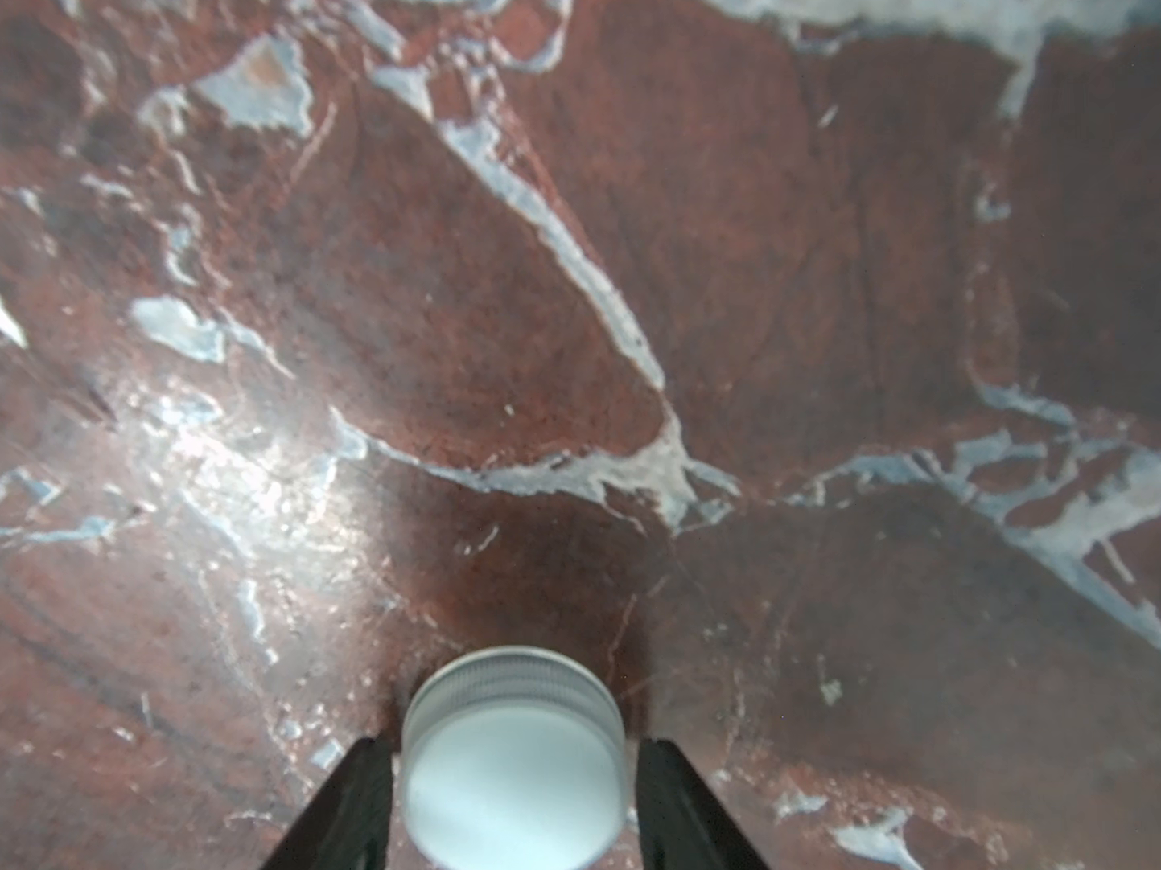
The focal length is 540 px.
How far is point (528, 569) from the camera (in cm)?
9.0
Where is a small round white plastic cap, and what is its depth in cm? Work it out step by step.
Position in the image: (515, 773)
Opposite edges: (401, 767), (627, 767)
Apparent size = 627 - 401 = 226 px
Actual size ≈ 3.7 cm
Depth = focal length · actual size / apparent size = 540 · 3.7 / 226 = 8.8 cm
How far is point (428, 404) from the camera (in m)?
0.08
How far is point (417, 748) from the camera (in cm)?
8.8
